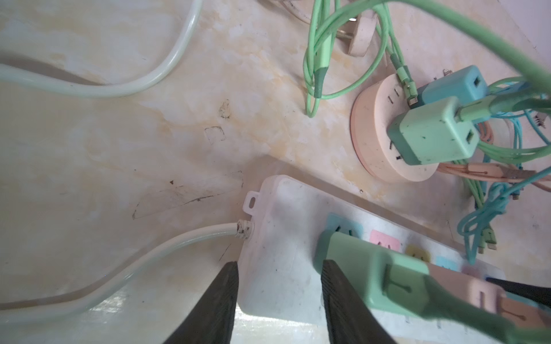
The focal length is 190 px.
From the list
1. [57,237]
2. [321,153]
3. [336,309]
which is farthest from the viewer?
[321,153]

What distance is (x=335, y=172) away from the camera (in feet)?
0.586

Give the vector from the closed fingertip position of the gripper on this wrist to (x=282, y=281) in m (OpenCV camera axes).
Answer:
(0.003, 0.015, 0.021)

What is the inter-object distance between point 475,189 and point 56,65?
0.422 metres

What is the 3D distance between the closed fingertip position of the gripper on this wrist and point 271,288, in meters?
0.025

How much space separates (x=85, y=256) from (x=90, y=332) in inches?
1.45

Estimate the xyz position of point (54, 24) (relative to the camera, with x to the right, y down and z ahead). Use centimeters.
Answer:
(-12.9, -7.5, 11.0)

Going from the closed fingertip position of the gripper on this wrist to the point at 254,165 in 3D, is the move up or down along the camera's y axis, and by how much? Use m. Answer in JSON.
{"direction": "up", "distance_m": 0.049}

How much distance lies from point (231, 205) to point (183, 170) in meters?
0.039

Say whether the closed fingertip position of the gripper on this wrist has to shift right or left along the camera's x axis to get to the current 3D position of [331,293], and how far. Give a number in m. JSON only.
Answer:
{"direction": "right", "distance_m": 0.023}

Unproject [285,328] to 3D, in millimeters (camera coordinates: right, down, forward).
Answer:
(5, 113, 141)

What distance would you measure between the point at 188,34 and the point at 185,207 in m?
0.113

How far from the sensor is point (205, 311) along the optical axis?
63 mm

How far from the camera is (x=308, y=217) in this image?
0.421ft

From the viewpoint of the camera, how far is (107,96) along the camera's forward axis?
11.4 centimetres

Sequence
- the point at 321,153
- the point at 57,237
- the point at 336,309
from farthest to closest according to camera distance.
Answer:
the point at 321,153, the point at 57,237, the point at 336,309

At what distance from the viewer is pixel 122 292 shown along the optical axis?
10.9 centimetres

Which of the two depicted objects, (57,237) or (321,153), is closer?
(57,237)

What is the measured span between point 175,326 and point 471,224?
0.835 ft

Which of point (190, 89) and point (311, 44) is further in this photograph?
point (190, 89)

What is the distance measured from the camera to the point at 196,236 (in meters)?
0.126

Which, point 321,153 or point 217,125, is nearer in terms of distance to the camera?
point 217,125

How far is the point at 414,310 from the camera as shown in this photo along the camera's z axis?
0.247 ft

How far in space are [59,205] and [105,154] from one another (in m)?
0.032

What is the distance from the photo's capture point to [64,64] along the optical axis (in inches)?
4.33

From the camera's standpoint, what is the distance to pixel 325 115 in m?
0.182

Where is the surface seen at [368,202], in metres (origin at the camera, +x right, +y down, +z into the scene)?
(0.089, 0.036, 0.190)
